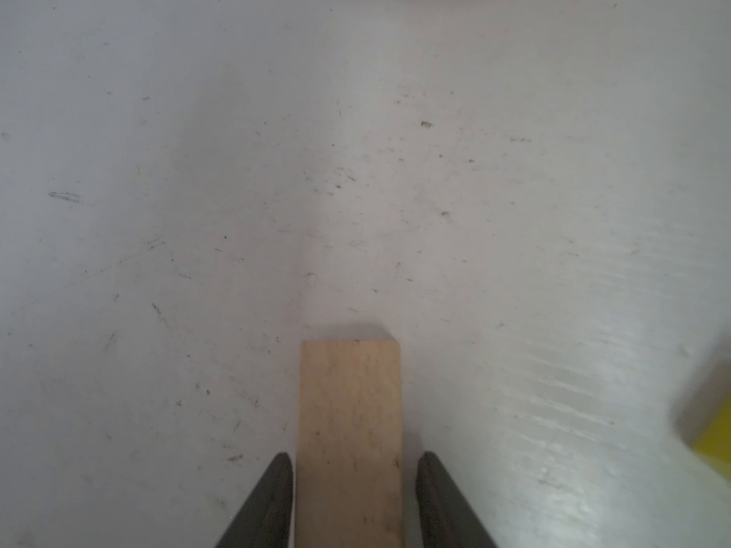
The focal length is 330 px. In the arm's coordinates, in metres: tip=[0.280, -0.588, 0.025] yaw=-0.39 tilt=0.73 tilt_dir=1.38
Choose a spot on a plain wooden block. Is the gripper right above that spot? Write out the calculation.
Plain wooden block: pixel (349, 393)
Going straight down, the gripper lands at: (342, 460)
Offset right in the image ≈ 0.004 m
Offset up in the image ≈ 0.019 m
Image right, in the arm's axes = (cos(yaw), sin(yaw)) = (cos(-0.39), sin(-0.39)) = (0.925, -0.380)
Image up, in the arm's axes = (-sin(yaw), cos(yaw)) = (0.380, 0.925)
Move = offset right × image right + offset up × image up = 0.004 × (0.925, -0.380) + 0.019 × (0.380, 0.925) = (0.011, 0.016) m
Goal = tip + move = (0.280, -0.588) + (0.011, 0.016) = (0.291, -0.572) m
Distance to move = √(0.011² + 0.016²) = 0.019 m
Lined up (within 0.02 m)? 0.019 < 0.02, so yes
